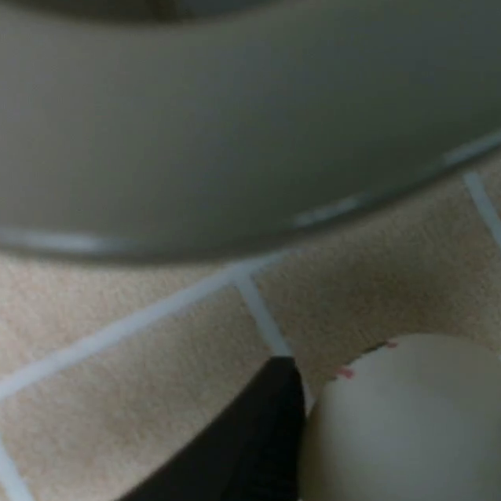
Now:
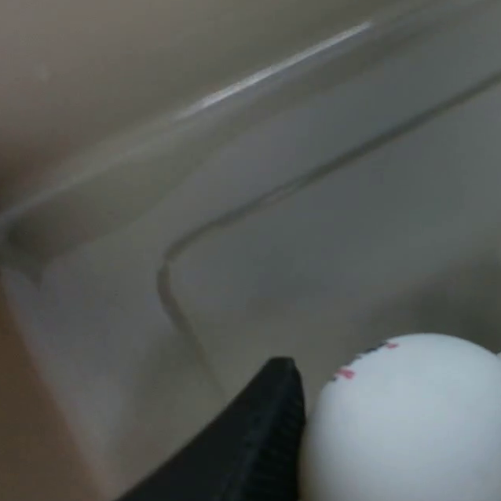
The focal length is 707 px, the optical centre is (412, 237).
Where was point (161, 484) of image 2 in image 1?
on the gripper
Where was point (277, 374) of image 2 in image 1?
on the gripper
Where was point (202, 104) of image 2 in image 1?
out of view
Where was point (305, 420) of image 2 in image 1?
on the gripper
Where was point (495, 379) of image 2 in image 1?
moved
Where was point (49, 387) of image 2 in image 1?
out of view
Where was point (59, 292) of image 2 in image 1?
out of view
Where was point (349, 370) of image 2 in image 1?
moved
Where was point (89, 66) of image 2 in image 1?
out of view
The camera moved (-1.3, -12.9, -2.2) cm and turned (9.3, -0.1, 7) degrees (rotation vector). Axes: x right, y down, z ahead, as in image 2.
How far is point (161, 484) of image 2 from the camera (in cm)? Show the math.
Match in image 1: it moves with the camera, so can't triangulate
Depth by eye ~ 7.9 cm
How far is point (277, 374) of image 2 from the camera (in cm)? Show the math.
Match in image 1: it moves with the camera, so can't triangulate
Depth by eye ~ 10.7 cm
